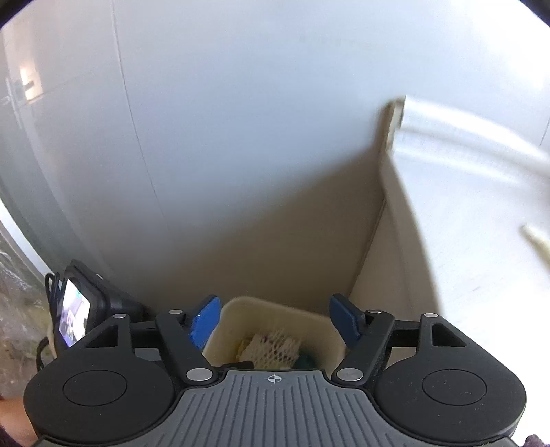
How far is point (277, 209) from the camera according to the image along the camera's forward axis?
0.38 m

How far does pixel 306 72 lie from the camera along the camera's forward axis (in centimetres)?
23.3

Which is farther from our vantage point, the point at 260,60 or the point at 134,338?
the point at 260,60

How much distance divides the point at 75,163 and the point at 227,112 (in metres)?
0.32

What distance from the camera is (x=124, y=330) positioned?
0.07 m

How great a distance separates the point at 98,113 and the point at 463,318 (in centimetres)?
46.7

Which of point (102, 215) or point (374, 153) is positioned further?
point (102, 215)

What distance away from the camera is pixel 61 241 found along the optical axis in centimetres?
53.5

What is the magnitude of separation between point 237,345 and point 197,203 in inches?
11.24

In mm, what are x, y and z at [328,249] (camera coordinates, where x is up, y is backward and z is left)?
(-17, -417, -83)

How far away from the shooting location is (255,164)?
1.075 feet

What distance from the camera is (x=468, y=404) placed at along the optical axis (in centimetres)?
3.6

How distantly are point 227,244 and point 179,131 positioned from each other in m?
0.21

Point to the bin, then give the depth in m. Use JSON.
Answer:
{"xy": [272, 309], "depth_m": 0.448}

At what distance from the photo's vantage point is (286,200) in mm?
363

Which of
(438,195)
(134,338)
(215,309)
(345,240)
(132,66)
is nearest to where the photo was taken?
(134,338)

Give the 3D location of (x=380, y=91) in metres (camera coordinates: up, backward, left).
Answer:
(0.162, -0.233, -0.113)

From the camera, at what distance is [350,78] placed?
230mm

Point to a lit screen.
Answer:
(77, 309)
